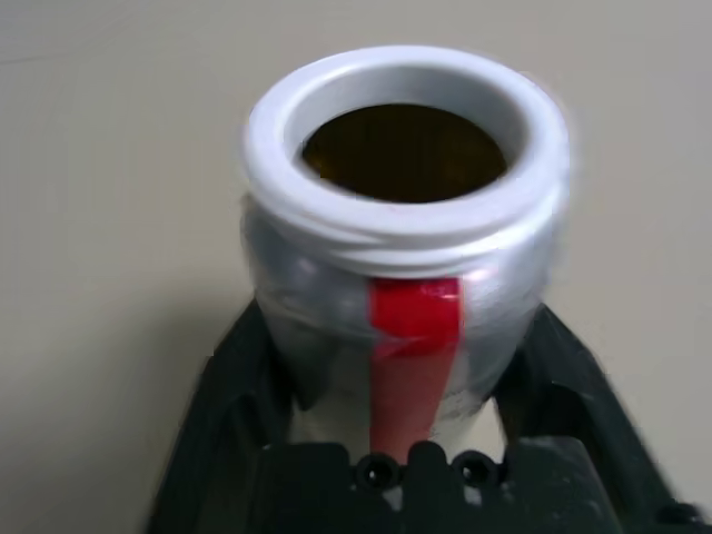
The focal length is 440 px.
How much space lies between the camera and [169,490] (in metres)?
0.064

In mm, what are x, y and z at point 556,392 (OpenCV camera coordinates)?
(35, 21, 76)

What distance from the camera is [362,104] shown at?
8.2cm

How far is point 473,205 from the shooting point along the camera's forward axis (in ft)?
0.187

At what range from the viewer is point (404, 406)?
0.079 m

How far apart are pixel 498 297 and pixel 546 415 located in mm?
31

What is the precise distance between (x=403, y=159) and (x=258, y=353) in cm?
4.9

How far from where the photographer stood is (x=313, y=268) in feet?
0.204

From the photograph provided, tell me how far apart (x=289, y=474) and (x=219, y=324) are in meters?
0.114

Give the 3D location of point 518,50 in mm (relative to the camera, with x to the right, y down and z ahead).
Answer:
(102, -139, 274)

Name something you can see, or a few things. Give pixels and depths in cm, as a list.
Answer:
- bottle (318,293): 6.4 cm

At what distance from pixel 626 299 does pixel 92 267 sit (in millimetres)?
218

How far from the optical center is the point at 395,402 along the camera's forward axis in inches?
3.03

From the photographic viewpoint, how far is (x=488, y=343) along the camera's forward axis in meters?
0.069

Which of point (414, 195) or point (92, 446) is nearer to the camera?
point (414, 195)

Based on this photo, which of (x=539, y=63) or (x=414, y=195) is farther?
(x=539, y=63)

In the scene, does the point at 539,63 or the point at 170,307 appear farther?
the point at 539,63

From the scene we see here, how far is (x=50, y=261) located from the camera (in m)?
0.191
